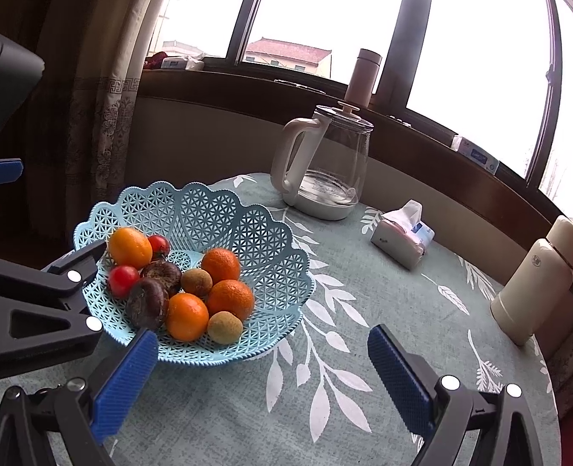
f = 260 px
Between the blue lattice fruit basket at pixel (265, 245) and the tablecloth at pixel (350, 441), what's the distance? (in metres)
0.215 m
what is distance of the tablecloth at pixel (350, 441) to the camera
(in metres)
0.153 m
Checking: how far is the blue lattice fruit basket at pixel (265, 245) from my camera right now? (in metres)
0.289 m
For this image, determine the depth of point (467, 247). (in metres)
0.595 m
